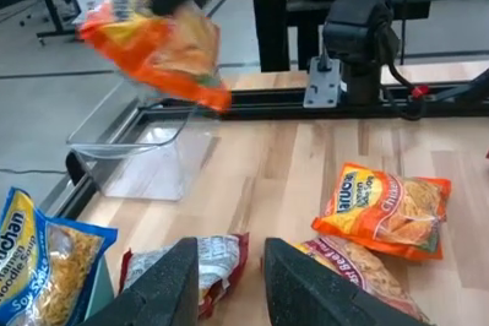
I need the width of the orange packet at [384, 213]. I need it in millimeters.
110 mm
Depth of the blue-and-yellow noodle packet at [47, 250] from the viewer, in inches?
14.6 in
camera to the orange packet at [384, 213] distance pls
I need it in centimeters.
39.6 cm
